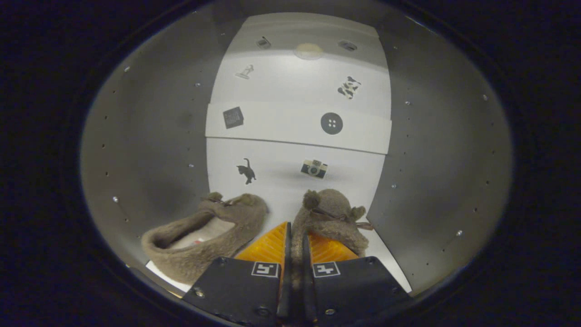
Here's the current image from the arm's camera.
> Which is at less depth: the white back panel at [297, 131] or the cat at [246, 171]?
The white back panel
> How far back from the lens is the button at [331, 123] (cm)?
20.9 centimetres
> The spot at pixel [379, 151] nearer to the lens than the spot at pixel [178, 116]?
No
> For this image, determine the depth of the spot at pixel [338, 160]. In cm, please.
22.9 centimetres
